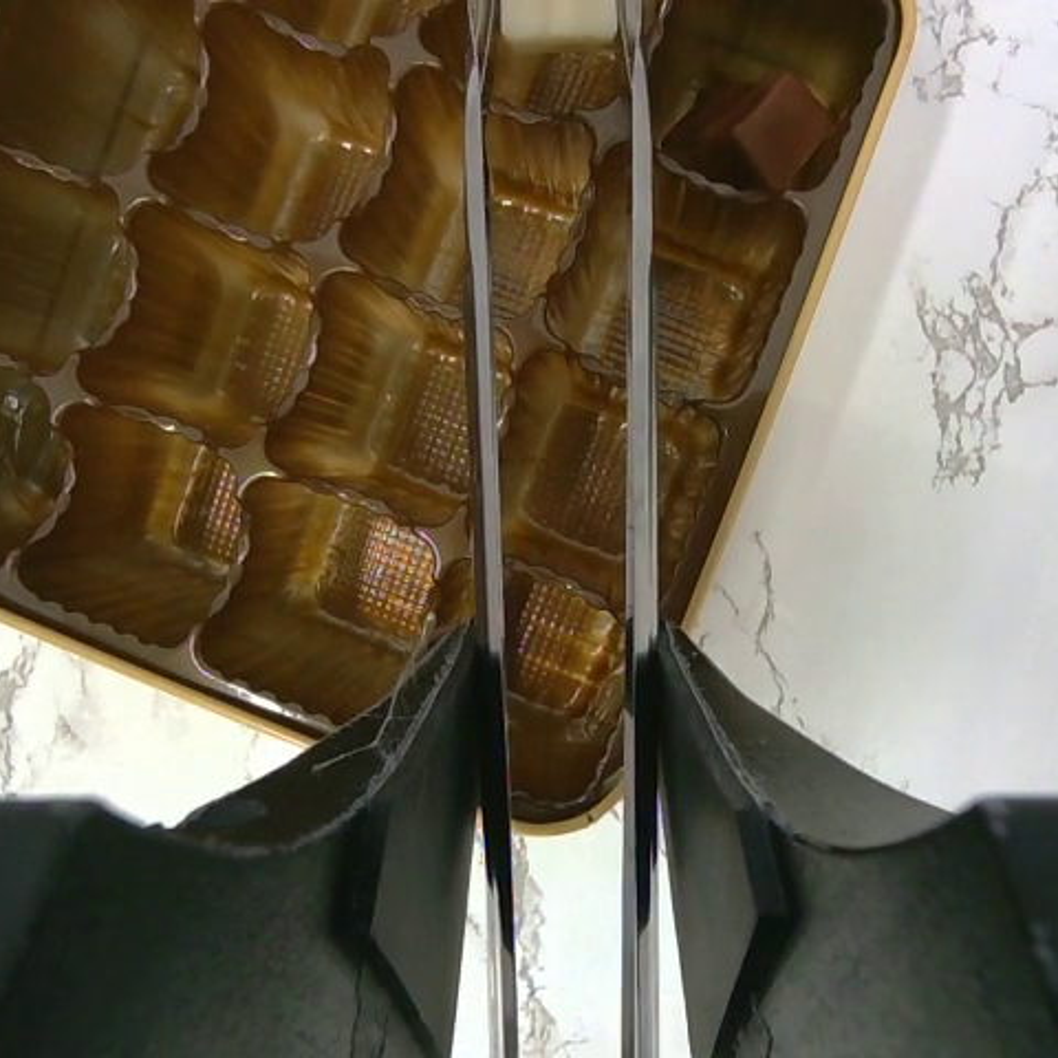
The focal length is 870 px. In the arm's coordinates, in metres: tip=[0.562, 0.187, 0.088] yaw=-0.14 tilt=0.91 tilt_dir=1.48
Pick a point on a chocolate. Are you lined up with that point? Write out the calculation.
Chocolate: pixel (750, 133)
Going straight down, the gripper lands at: (586, 625)
Gap right in the picture ≈ 0.036 m
Gap up in the picture ≈ 0.102 m
Picture right, in the arm's axes = (cos(yaw), sin(yaw)) = (cos(-0.14), sin(-0.14)) = (0.990, -0.140)
Picture up, in the arm's axes = (-sin(yaw), cos(yaw)) = (0.140, 0.990)
Move = gap right × picture right + gap up × picture up = 0.036 × (0.990, -0.140) + 0.102 × (0.140, 0.990) = (0.050, 0.096) m
New position = tip + move = (0.562, 0.187) + (0.050, 0.096) = (0.612, 0.283) m
Length of the move = √(0.050² + 0.096²) = 0.108 m
Lined up (within 0.02 m)? 0.108 ≥ 0.02, so no
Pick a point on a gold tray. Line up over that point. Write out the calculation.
Gold tray: pixel (188, 181)
Going straight down, the gripper lands at: (586, 625)
Gap right in the picture ≈ -0.081 m
Gap up in the picture ≈ 0.097 m
Picture right, in the arm's axes = (cos(yaw), sin(yaw)) = (cos(-0.14), sin(-0.14)) = (0.990, -0.140)
Picture up, in the arm's axes = (-sin(yaw), cos(yaw)) = (0.140, 0.990)
Move = gap right × picture right + gap up × picture up = -0.081 × (0.990, -0.140) + 0.097 × (0.140, 0.990) = (-0.067, 0.107) m
New position = tip + move = (0.562, 0.187) + (-0.067, 0.107) = (0.495, 0.294) m
Length of the move = √((-0.067)² + 0.107²) = 0.126 m
Already lined up (within 0.02 m)? 0.126 ≥ 0.02, so no
